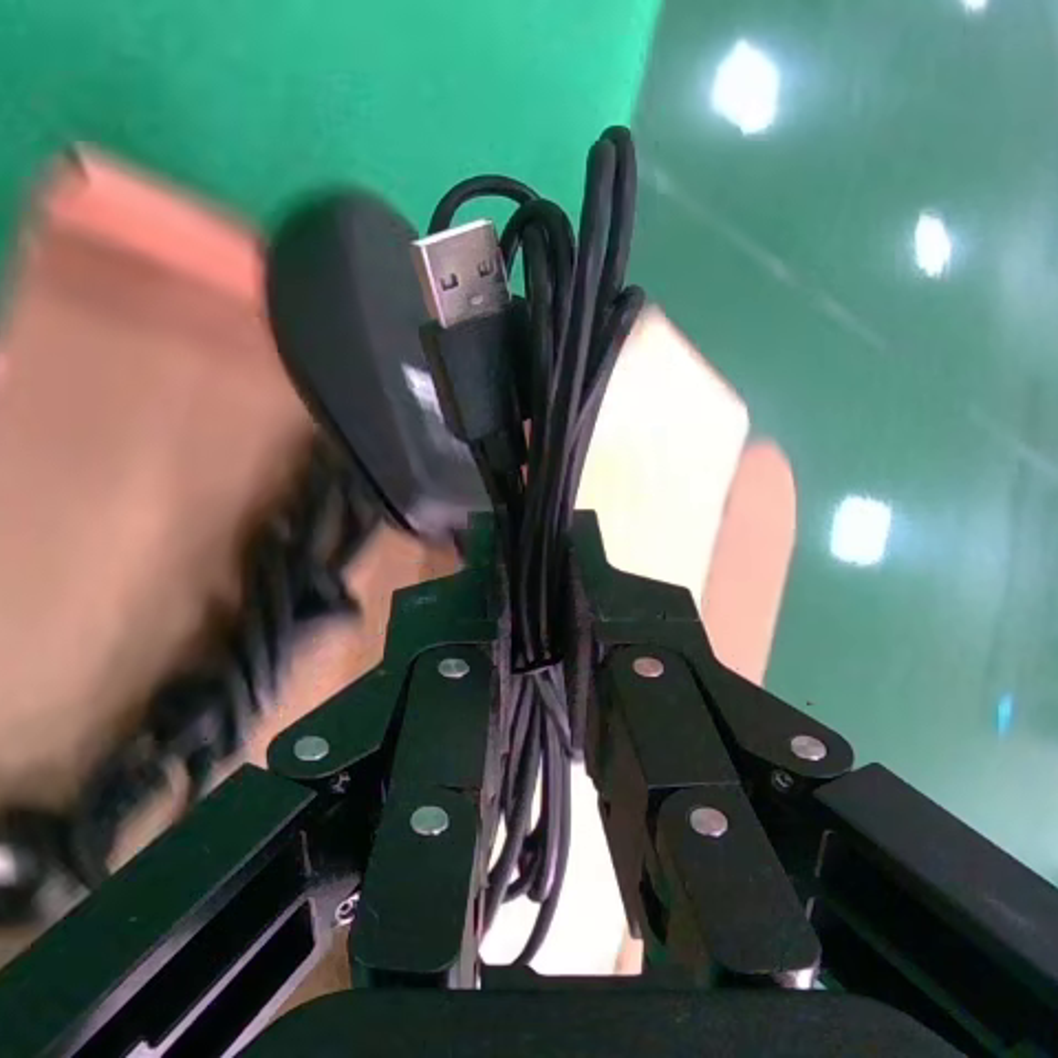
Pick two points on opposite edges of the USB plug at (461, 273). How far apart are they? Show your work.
Real size: about 1.1 cm
Endpoints: (425, 283), (501, 264)
Size in the image = sqrt((501 - 425)^2 + (283 - 264)^2) = 78 px
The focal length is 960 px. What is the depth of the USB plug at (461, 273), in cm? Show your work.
Depth = focal length * real size / size in the image = 960 * 1.1 / 78 = 13.5 cm
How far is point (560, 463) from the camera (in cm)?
13.5
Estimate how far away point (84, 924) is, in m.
0.079
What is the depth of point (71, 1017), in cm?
7.1
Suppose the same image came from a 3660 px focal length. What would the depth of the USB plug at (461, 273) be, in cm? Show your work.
Depth = focal length * real size / size in the image = 3660 * 1.1 / 78 = 51.6 cm
